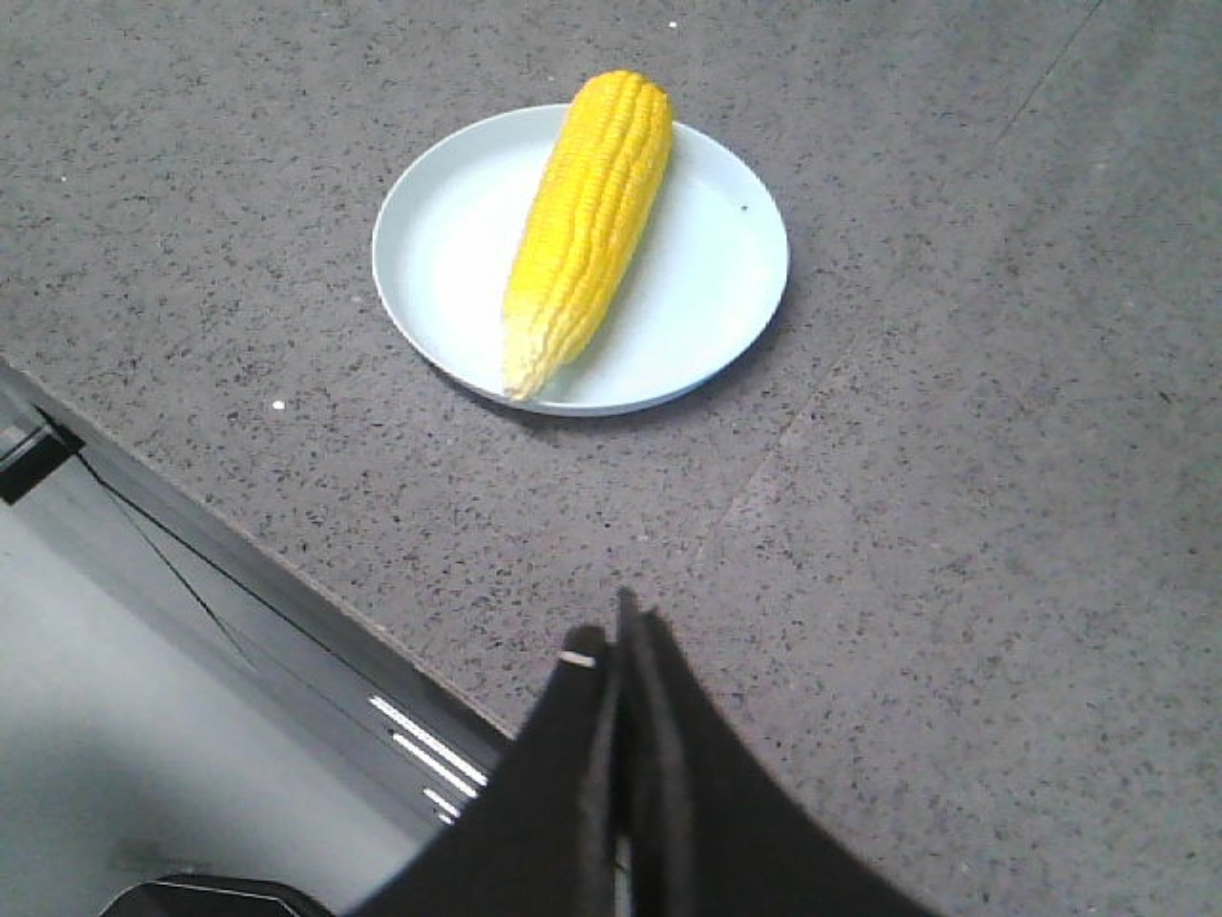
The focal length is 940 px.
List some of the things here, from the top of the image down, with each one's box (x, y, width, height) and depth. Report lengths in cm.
yellow corn cob: [502, 71, 170, 328]; 40.0 cm
white plate: [372, 105, 417, 310]; 43.4 cm

